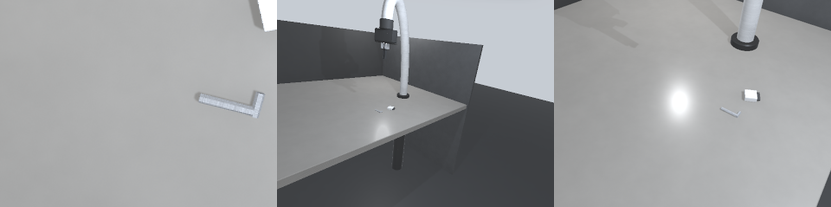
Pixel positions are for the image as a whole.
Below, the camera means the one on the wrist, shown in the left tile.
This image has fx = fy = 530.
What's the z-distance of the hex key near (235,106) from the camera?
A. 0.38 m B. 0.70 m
A

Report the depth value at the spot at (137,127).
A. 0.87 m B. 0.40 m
B

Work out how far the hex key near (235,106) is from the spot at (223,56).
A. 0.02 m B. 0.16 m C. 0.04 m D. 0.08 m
C

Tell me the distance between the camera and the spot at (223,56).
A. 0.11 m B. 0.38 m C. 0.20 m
B

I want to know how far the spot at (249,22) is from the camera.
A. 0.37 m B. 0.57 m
A

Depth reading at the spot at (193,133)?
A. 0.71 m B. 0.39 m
B

